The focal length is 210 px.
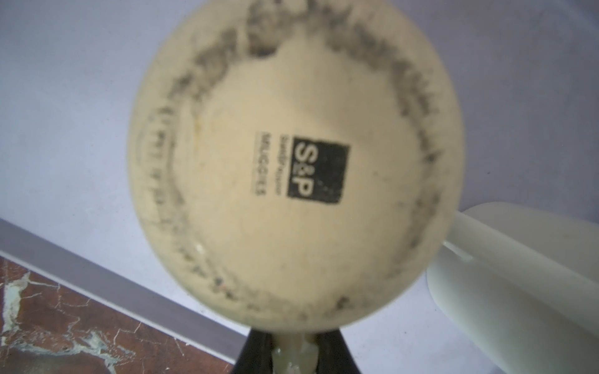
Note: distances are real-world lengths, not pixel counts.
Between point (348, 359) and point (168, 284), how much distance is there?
0.401ft

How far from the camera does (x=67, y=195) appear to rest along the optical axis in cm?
12.5

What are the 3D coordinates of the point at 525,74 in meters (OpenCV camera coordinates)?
(0.136, -0.062, 0.122)

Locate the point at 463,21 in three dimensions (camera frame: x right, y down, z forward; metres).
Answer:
(0.096, -0.087, 0.117)

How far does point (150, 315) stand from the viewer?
129 millimetres

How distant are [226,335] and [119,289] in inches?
2.80

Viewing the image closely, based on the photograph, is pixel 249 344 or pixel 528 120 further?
pixel 528 120

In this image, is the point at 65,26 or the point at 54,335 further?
the point at 54,335

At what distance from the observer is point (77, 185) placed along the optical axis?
0.125m

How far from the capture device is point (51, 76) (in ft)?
0.377

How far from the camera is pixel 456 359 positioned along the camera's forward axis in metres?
0.149

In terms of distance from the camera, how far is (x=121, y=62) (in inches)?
4.53

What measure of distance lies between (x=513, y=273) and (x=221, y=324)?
154mm

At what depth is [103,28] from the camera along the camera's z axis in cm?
11.2

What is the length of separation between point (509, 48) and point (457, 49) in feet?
0.098

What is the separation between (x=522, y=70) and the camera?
0.122m

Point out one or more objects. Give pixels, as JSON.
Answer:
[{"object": "cream mug", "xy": [292, 162]}]
